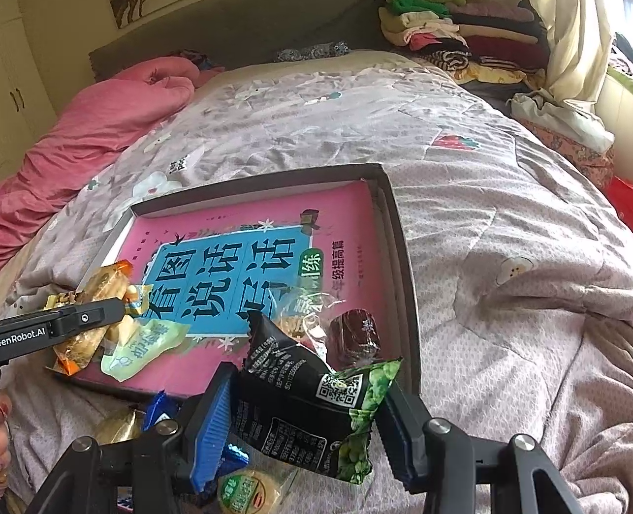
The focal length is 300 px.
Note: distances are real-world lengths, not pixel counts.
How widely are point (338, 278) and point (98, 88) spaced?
0.840 m

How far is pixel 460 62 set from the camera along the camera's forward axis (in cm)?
114.4

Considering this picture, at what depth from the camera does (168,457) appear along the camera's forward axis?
0.056m

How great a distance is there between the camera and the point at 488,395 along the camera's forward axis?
143mm

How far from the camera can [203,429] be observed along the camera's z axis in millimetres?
68

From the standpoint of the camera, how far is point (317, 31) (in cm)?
150.1

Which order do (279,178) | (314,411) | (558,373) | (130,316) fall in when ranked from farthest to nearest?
1. (279,178)
2. (130,316)
3. (558,373)
4. (314,411)

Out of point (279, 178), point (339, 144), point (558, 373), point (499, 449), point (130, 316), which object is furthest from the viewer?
point (339, 144)

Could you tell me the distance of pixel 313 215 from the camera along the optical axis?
11.22 inches

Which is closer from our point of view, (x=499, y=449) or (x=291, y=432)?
(x=499, y=449)

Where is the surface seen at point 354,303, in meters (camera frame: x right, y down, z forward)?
(0.027, 0.032, 0.210)

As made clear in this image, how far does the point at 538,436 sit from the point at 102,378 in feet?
1.043

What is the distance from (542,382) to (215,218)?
1.087 feet

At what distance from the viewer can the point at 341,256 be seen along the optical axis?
0.797 ft

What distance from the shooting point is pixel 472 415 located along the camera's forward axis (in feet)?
0.451

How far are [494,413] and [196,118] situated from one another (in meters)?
0.827

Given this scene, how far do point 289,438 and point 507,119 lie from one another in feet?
2.070

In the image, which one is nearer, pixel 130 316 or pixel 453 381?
pixel 453 381

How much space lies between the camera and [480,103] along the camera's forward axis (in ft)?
1.840

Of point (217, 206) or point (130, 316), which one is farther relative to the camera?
point (217, 206)

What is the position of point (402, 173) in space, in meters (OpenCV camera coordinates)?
(0.094, -0.093, 0.313)

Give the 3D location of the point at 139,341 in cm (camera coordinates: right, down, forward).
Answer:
(-13.5, 6.2, 19.6)

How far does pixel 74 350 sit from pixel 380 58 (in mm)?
1498
